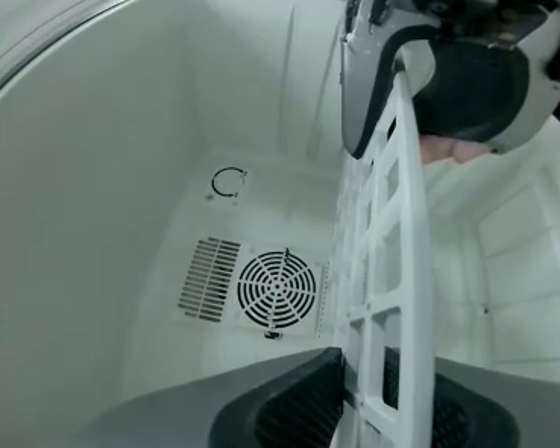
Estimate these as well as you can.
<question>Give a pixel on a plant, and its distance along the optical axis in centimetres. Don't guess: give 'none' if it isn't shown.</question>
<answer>none</answer>
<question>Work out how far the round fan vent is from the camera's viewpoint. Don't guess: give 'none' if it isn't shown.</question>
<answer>25.0 cm</answer>
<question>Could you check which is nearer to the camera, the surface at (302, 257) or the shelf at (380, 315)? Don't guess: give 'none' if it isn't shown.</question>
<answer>the shelf at (380, 315)</answer>
